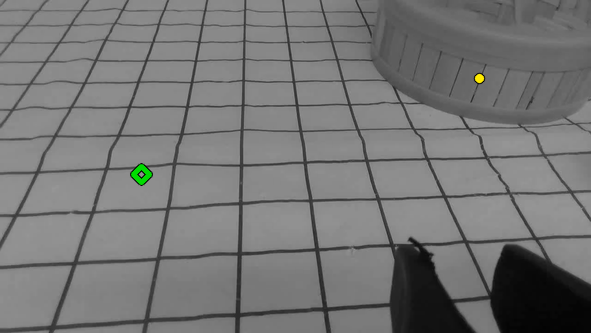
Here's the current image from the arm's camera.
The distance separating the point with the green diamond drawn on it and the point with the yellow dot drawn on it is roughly 11.3 inches.
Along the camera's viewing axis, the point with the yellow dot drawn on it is 14.0 inches out.
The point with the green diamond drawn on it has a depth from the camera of 12.3 inches.
